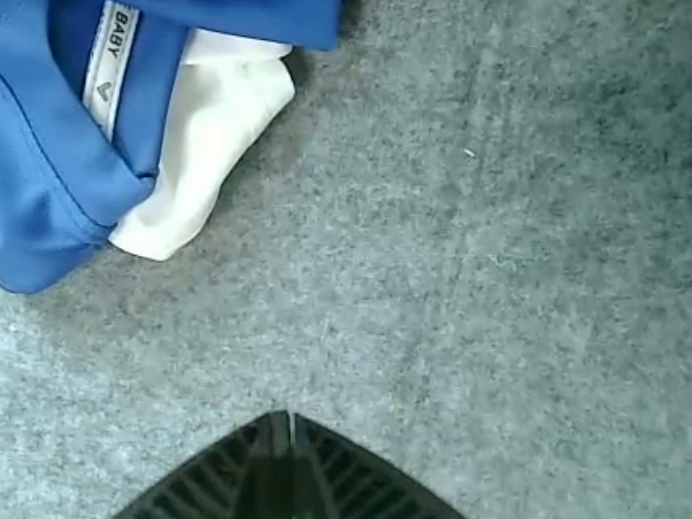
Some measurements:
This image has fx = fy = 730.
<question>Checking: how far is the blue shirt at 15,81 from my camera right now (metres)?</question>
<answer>Estimated at 0.210 metres.</answer>
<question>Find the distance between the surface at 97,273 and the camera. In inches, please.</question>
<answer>10.5 inches, roughly.</answer>
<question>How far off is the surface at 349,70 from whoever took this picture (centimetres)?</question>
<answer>24.5 centimetres.</answer>
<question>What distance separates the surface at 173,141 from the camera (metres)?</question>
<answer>Looks like 0.229 metres.</answer>
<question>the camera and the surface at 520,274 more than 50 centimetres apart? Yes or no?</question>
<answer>no</answer>
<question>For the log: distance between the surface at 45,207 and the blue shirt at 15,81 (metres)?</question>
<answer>Roughly 0.036 metres.</answer>
